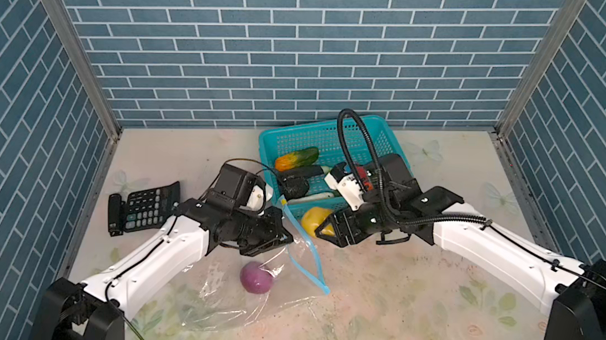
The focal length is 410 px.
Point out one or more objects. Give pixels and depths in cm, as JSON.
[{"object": "black desk calculator", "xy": [138, 202], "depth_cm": 104.8}]
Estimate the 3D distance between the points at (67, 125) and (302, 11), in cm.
64.6
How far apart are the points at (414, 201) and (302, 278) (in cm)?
30.5
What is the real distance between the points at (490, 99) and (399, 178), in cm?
70.3
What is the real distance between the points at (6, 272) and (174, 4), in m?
0.673
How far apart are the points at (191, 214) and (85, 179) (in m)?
0.657
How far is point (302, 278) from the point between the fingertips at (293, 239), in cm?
7.9
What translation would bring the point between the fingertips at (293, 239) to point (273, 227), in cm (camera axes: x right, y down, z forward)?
-3.6, -3.9, -9.2
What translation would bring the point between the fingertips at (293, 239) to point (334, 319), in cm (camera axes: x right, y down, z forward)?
8.8, 17.9, 4.0
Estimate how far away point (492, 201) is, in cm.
107.9
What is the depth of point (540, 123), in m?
1.099
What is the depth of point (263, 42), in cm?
104.1
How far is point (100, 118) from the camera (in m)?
1.199
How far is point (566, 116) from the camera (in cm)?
99.0
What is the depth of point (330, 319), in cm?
87.5
